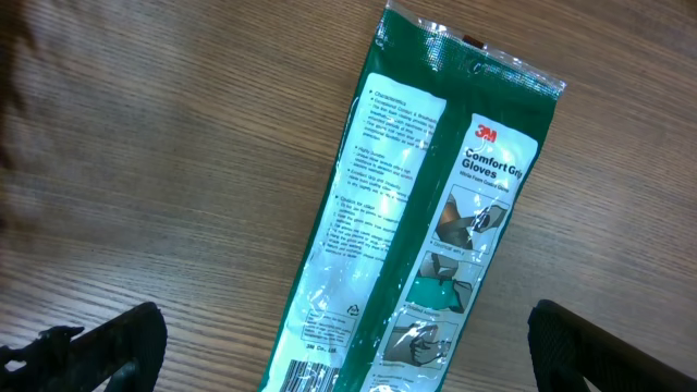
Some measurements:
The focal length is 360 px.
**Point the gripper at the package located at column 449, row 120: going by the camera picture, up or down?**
Up.

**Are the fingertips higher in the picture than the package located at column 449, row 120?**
No.

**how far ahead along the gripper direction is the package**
15.2 centimeters.

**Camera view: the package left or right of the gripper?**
Right.

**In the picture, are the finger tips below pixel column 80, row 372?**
No.

